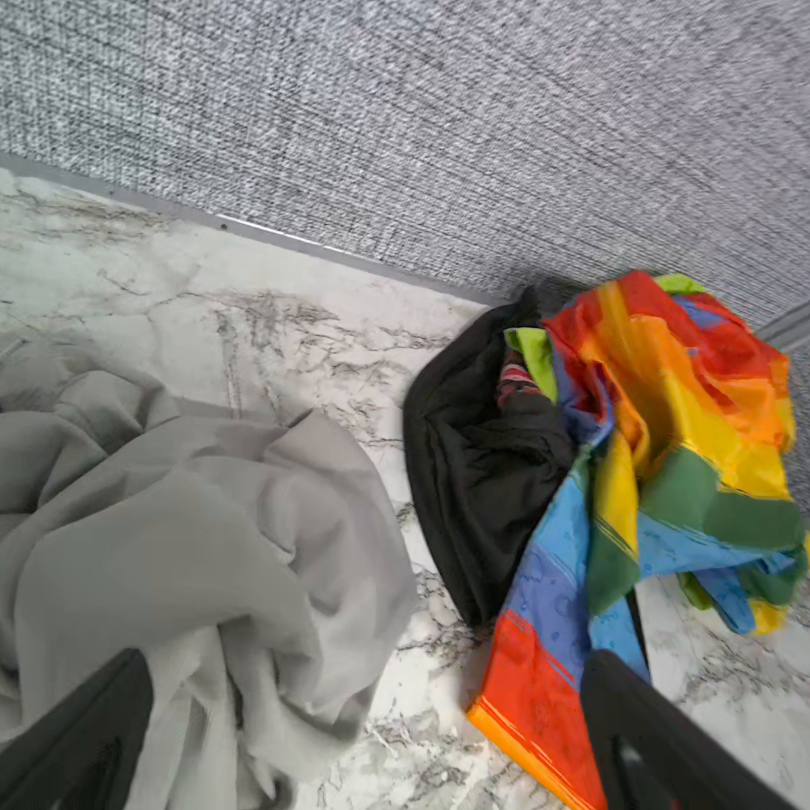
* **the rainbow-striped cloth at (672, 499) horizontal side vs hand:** Right.
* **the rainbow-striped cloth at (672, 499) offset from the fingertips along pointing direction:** 0.214 meters.
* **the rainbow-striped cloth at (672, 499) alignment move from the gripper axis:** 0.235 meters to the right and 0.118 meters down.
